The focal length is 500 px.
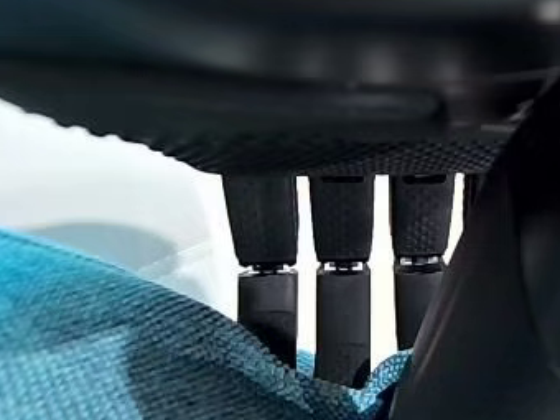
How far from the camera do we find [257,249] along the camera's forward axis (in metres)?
0.124

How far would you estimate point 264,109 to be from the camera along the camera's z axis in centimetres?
7.0

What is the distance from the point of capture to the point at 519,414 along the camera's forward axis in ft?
0.227

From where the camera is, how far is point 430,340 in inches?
3.37

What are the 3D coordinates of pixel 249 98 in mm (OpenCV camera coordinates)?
(-4, -15, 69)

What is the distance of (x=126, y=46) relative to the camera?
6.7 centimetres

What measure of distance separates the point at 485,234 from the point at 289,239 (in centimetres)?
6.1

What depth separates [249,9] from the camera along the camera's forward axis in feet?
0.197

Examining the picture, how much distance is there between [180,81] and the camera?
0.070 meters

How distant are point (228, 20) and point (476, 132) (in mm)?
38

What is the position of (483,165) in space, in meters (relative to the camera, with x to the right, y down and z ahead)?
(0.035, -0.008, 0.081)

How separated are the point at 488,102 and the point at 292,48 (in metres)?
0.028

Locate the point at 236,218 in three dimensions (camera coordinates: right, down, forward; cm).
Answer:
(-0.9, 0.2, 11.9)

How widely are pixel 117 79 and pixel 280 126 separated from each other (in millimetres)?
21

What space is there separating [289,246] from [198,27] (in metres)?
0.072

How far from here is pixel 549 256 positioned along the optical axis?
0.205 feet

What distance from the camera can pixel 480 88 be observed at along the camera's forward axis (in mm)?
61

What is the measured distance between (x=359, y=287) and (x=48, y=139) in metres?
0.186
